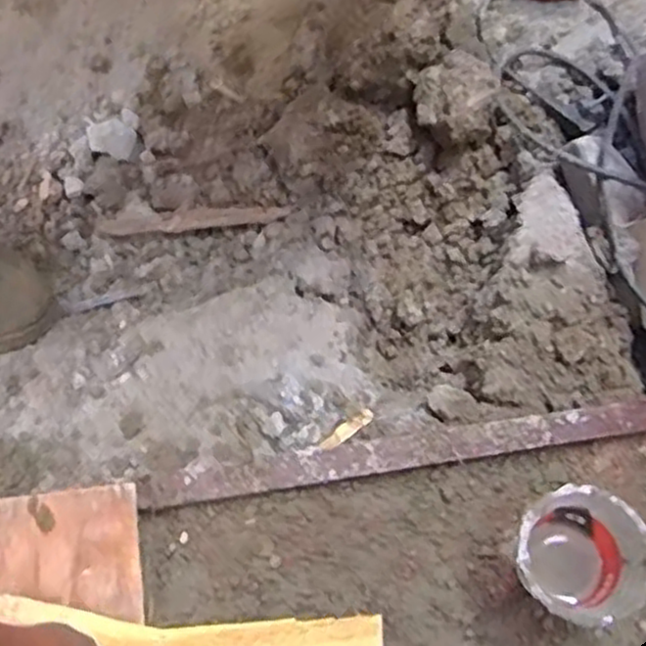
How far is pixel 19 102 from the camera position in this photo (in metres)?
0.855

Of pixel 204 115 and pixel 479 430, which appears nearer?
pixel 479 430

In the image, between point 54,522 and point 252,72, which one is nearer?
point 54,522

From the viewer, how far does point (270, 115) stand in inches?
33.15

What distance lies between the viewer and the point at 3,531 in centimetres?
60.3

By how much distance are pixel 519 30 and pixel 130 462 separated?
626 mm

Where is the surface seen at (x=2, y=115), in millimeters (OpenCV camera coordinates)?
(-353, -228, 851)

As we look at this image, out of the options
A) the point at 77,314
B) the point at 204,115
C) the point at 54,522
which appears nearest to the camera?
the point at 54,522

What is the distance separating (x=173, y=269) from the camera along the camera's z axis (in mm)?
785

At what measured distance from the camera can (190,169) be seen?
32.93 inches

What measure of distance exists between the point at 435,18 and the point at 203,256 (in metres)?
0.339

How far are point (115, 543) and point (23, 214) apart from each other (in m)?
0.392

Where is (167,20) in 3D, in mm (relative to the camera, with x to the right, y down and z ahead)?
(-177, -346, 882)

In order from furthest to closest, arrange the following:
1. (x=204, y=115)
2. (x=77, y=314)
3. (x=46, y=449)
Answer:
1. (x=204, y=115)
2. (x=77, y=314)
3. (x=46, y=449)

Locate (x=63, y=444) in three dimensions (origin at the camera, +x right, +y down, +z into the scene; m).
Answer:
(-0.229, 0.108, 0.680)

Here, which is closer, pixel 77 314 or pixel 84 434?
pixel 84 434

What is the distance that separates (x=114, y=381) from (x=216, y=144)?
29.6 cm

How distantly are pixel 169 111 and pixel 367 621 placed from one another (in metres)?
0.573

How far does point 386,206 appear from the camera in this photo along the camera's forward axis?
0.821 metres

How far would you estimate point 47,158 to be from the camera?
836 millimetres

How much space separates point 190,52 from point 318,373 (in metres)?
0.413

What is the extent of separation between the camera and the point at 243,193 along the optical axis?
82.7cm

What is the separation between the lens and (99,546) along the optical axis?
60.8 cm
